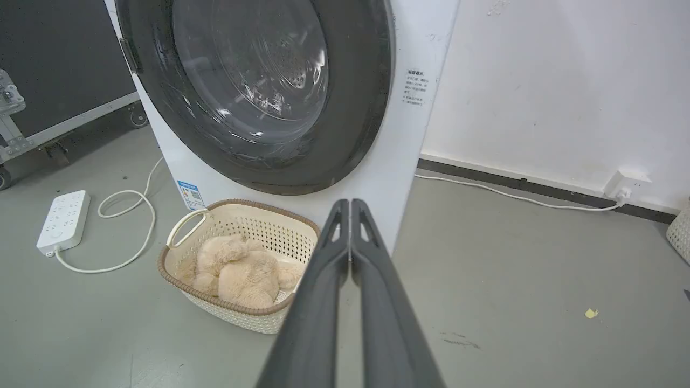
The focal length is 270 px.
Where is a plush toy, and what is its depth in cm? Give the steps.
Location: (243, 275)
Edge pixels: (198, 253), (286, 288)
Span in pixels = sqrt((286 - 198)^2 + (288 - 253)^2) = 95 px
Real span ≈ 20.7 cm
Distance from the camera = focal length * real span / span in pixels = 270 * 20.7 / 95 = 58.8 cm
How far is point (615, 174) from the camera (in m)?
0.839
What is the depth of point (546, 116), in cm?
81.6
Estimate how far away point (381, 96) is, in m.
0.350
